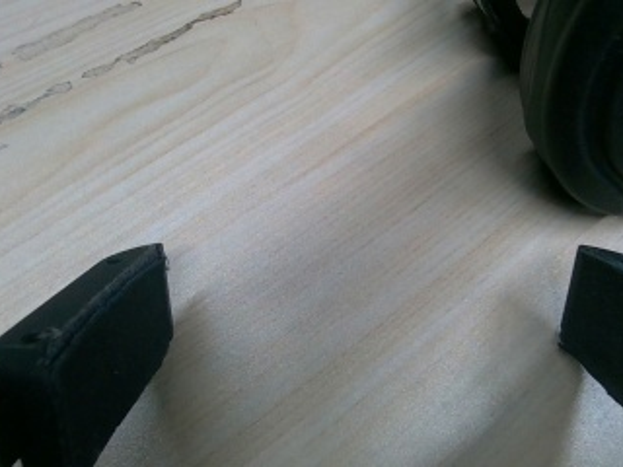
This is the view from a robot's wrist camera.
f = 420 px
**Question:** Which is the more faraway one, the spot at pixel (341, 251) or the spot at pixel (195, 92)? Answer in a sentence.
**Answer:** In this photo, of the spot at pixel (341, 251) and the spot at pixel (195, 92), the more distant one is the spot at pixel (195, 92).

**Question:** Depth reading at the spot at pixel (585, 203)? Answer in a sentence.
**Answer:** The estimated depth of the spot at pixel (585, 203) from the camera is 10.7 cm.

**Question:** depth from camera for the spot at pixel (67, 279)
Answer in a sentence.
**Answer:** In camera coordinates, the spot at pixel (67, 279) has a depth of 11.4 cm.

**Question:** Would the spot at pixel (569, 362) be more than 20 cm from the camera in this shot? Reply YES or NO.
**Answer:** NO.

**Question:** Camera distance of the spot at pixel (312, 107)? Answer in a sentence.
**Answer:** The distance from the camera to the spot at pixel (312, 107) comes out to 13.6 cm.

